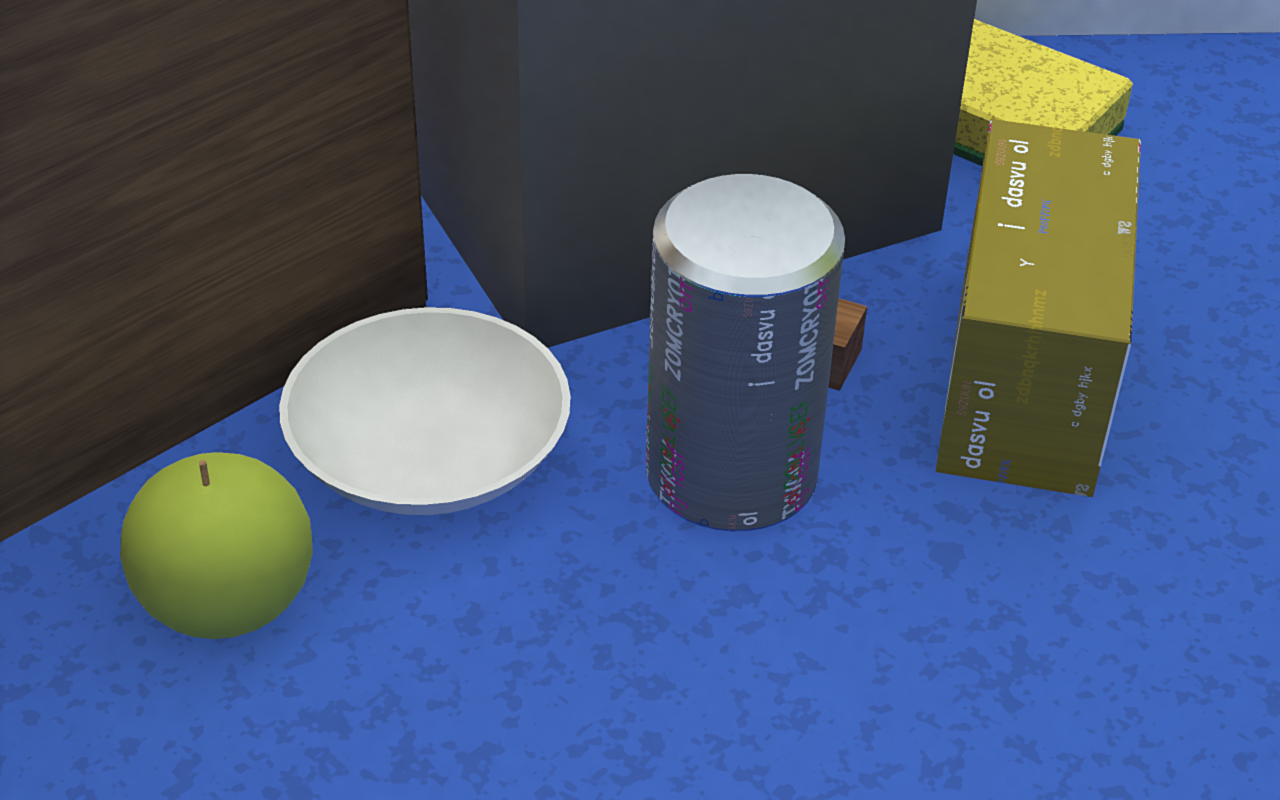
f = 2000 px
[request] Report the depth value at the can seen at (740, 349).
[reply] ~26.8 in
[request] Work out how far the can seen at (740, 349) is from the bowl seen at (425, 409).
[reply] ~6.3 in
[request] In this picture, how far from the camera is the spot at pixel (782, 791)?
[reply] ~26.0 in
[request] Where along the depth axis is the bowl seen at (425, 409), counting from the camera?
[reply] ~31.0 in
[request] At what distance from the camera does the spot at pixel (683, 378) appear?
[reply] ~27.6 in
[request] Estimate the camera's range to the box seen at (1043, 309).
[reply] ~28.4 in
